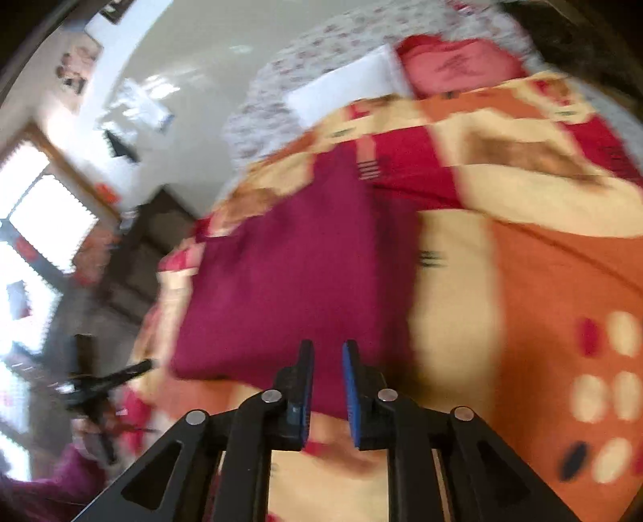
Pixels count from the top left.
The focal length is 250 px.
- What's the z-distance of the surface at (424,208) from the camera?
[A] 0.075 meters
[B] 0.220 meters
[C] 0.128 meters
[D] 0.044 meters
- B
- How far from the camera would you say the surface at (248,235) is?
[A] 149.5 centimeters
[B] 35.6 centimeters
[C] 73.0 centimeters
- B
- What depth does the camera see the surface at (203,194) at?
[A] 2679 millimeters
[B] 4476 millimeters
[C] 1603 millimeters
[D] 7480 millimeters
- C
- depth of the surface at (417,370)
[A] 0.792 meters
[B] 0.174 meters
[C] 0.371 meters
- B
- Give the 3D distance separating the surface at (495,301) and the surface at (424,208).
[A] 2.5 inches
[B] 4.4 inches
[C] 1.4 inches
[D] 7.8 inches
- B
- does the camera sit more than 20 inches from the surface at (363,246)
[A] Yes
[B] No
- B
